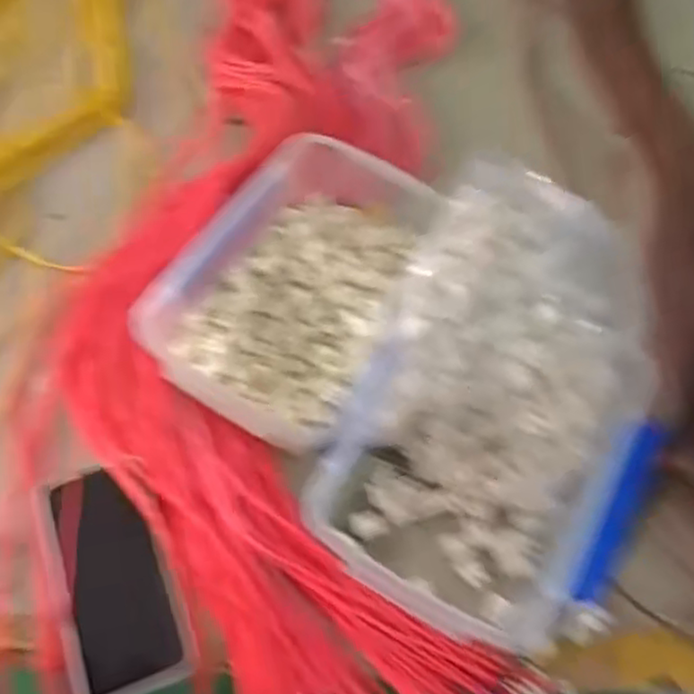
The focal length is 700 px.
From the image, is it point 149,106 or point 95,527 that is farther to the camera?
point 149,106

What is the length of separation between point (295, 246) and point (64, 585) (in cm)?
30.8

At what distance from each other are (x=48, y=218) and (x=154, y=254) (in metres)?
0.123

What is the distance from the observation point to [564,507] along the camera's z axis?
0.531 meters

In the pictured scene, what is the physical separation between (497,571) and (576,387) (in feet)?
0.489

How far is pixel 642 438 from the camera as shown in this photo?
0.521m

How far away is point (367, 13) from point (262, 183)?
0.305 m

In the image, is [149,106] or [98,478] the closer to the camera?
[98,478]

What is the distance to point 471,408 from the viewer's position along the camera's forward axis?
532mm

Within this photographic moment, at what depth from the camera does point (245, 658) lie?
0.478m

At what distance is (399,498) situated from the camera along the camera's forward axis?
54.6cm

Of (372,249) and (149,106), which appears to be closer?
(372,249)

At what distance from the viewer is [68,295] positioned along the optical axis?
0.613 m

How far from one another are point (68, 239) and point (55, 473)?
228 mm

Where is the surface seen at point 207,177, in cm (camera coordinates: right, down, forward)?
(-13.1, -15.9, 66.2)

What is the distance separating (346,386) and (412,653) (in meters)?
0.192

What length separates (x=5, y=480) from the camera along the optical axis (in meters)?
0.536

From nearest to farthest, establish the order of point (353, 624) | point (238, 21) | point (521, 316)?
point (353, 624) → point (521, 316) → point (238, 21)

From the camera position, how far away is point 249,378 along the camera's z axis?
540mm

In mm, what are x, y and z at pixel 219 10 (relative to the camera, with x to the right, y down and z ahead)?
(-141, -372, 778)

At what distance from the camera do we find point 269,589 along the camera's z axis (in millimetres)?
494

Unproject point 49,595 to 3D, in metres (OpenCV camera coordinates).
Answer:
(-0.209, 0.175, 0.495)

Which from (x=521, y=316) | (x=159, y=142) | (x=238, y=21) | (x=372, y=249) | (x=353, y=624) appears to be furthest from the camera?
(x=238, y=21)
